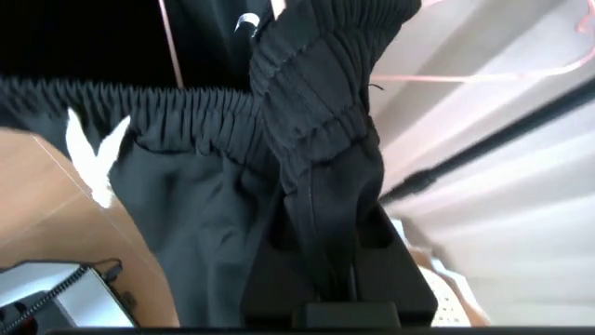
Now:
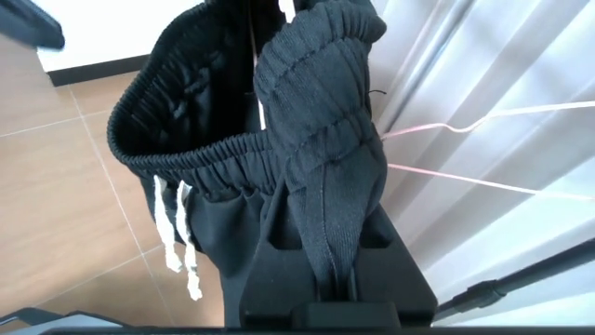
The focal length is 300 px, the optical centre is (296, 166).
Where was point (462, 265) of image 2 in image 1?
[402, 153]
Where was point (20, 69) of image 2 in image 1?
out of view
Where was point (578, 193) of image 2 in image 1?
[505, 73]
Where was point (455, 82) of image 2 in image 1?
out of view
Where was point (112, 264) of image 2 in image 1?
[51, 207]
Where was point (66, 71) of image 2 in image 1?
out of view
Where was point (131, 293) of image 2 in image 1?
[83, 230]
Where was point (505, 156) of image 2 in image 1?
[443, 42]
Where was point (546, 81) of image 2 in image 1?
out of view
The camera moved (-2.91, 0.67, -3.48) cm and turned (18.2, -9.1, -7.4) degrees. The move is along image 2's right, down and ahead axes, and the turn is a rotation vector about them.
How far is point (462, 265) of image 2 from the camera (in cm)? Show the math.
Match in image 1: (402, 153)
Lens distortion: small
Corrected for the turn = (402, 153) rotated by (-18.2, 9.1, 7.4) degrees = (461, 272)
Disparity in y = 272 - 265 = 7 px, too small to triangulate
Depth ≈ 96.9 cm
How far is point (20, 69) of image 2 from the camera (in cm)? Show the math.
Match in image 1: out of view, so can't triangulate
Depth ≈ 142.3 cm
